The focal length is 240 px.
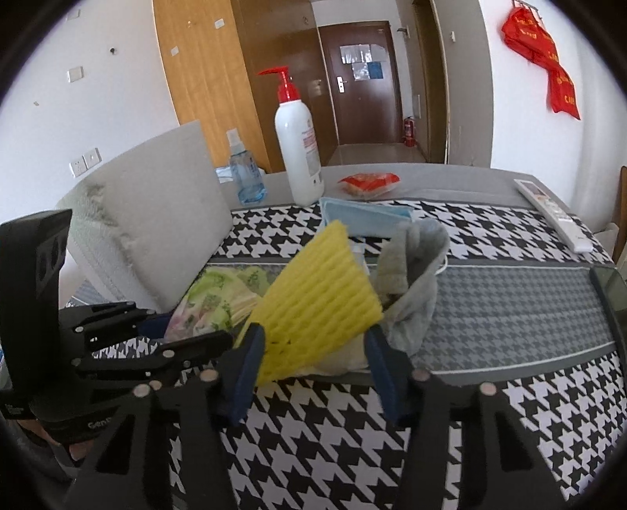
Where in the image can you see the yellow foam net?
[317,306]

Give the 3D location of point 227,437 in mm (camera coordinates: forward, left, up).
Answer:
(120, 56, -111)

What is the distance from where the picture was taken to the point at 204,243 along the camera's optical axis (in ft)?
0.87

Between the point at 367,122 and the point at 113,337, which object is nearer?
the point at 113,337

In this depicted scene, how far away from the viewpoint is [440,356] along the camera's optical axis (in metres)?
0.14

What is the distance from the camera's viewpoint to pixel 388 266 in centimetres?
12.7

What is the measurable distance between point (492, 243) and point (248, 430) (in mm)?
283

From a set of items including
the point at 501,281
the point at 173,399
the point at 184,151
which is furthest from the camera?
the point at 184,151

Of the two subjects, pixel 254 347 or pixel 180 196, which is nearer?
pixel 254 347

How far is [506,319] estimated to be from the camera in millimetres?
142

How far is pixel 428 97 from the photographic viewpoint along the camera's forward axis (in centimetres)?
182.2

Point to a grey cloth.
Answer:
(416, 275)

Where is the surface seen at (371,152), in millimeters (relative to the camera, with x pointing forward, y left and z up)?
(2937, -786, 1555)

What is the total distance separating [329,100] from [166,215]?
141.33 inches

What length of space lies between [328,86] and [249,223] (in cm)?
359.0

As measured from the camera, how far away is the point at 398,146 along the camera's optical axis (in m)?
3.03

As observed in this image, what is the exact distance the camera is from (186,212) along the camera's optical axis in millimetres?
232

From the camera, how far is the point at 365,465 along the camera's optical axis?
97 millimetres

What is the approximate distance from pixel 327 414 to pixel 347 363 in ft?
0.12
